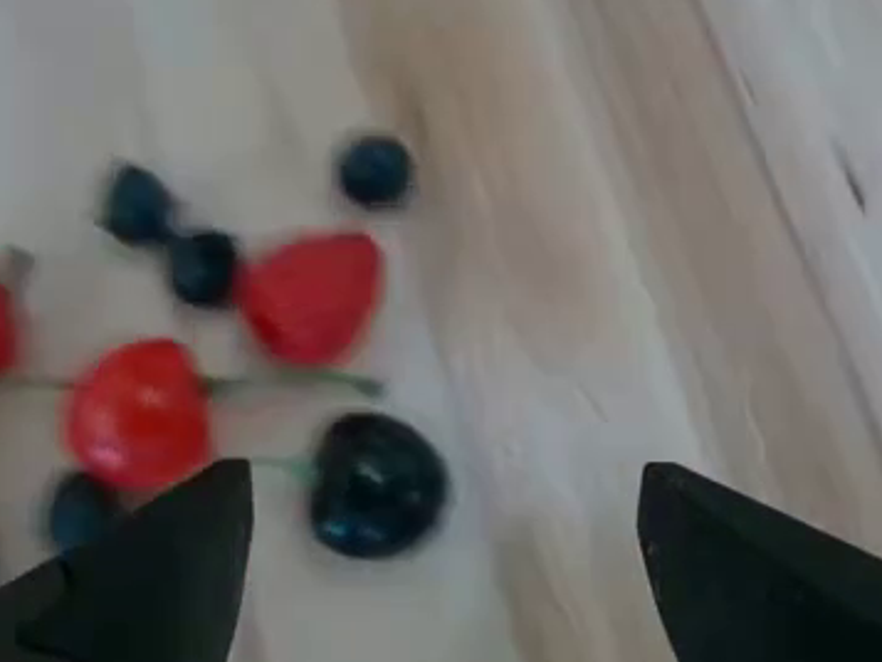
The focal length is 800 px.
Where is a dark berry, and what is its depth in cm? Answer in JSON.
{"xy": [376, 485], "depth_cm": 12.7}
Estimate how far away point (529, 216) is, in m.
0.160
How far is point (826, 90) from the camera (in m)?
0.169
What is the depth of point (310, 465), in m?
0.135
